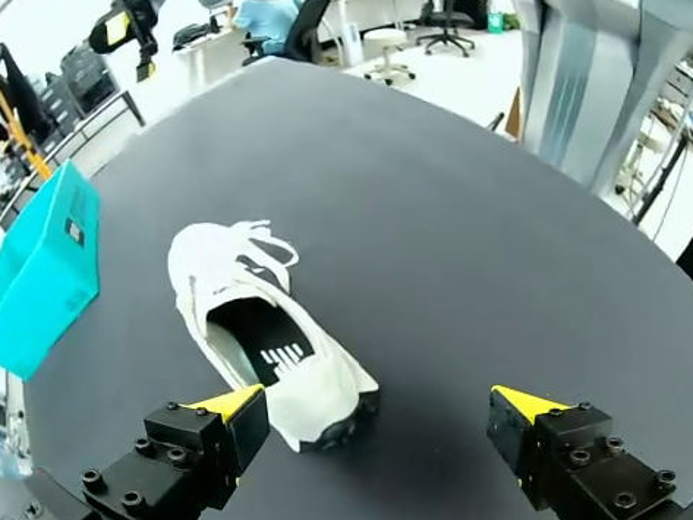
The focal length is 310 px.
[INFO] estimated depth of pixel column 224, row 158 (centimeters): 50.7
[INFO] pixel column 471, row 325 / pixel column 560, row 46 distance (centimeters): 60.4
[INFO] estimated 3D distance, pixel column 249, row 482 to pixel column 534, row 514 (centimeters): 24.9
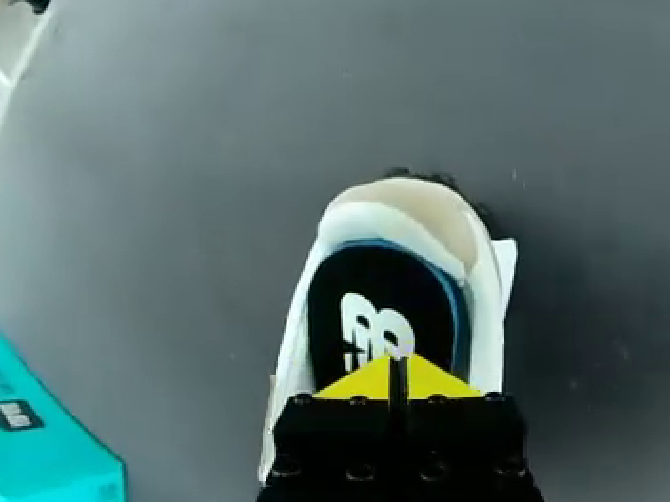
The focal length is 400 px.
[INFO] estimated depth of the insole at column 364, row 288 (centimeters): 13.1
[INFO] the insole at column 364, row 288 / pixel column 366, row 246 distance (centimeters): 1.4
[INFO] estimated 3D distance, pixel column 619, row 483 to pixel column 311, row 221 (centimeters): 26.0
